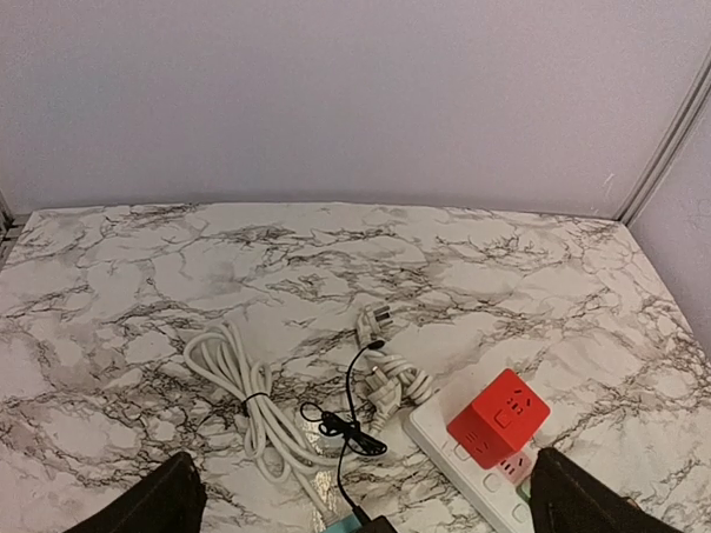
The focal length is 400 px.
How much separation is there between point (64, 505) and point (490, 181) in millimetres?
716

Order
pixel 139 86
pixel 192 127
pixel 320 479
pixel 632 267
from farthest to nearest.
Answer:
1. pixel 632 267
2. pixel 192 127
3. pixel 139 86
4. pixel 320 479

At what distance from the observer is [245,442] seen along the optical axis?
0.333m

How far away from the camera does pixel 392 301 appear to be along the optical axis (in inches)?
18.92

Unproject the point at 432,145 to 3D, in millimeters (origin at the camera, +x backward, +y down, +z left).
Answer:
(-557, -178, -112)

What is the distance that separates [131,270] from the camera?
0.451 meters

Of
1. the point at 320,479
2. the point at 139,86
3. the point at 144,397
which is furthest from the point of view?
the point at 139,86

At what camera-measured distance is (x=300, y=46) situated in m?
0.421

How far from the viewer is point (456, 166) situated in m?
0.591

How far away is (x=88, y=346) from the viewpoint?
37.1 cm

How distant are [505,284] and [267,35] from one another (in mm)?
448

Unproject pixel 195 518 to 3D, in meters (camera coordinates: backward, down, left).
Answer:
(-0.088, 0.068, 0.044)

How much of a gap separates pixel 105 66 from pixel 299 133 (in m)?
0.275

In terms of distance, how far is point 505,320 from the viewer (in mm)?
486

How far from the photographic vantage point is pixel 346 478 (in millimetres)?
331

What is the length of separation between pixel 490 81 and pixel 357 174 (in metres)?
0.236

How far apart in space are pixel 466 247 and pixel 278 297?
0.284 meters

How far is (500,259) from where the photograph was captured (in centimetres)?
56.5

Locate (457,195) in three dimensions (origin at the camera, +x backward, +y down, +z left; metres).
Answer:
(-0.637, -0.117, -0.168)

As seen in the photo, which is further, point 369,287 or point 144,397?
point 369,287

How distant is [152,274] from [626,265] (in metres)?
0.768

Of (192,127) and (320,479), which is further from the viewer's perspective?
(192,127)

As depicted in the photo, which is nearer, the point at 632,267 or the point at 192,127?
the point at 192,127
